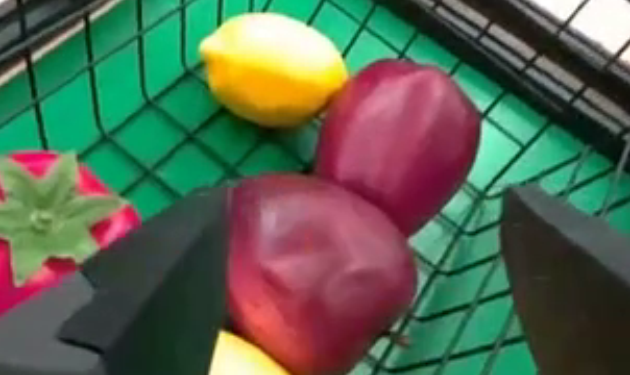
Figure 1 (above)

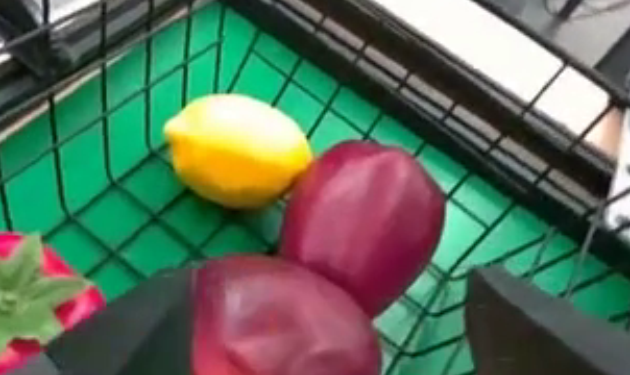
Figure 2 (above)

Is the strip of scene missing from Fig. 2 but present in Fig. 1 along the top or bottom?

bottom

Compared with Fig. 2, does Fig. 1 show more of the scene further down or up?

down

